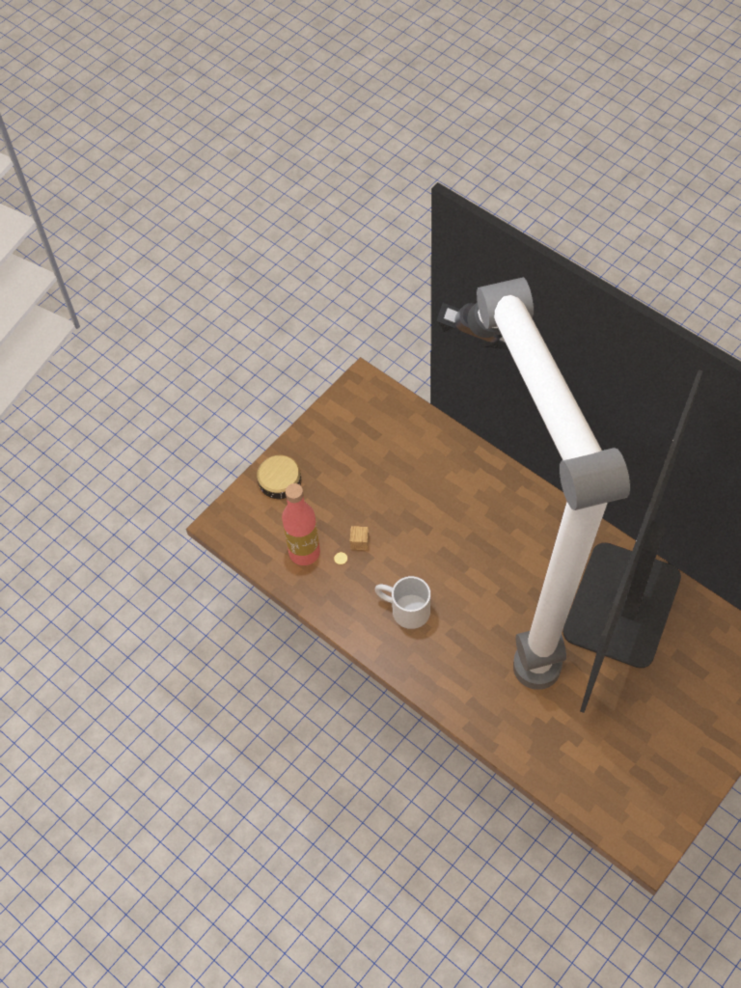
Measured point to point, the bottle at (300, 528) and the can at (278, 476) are twenty-one centimetres apart.
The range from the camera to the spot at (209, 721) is three hundred eleven centimetres.
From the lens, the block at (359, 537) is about two hundred forty-eight centimetres away.
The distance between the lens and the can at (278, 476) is two hundred fifty-five centimetres.
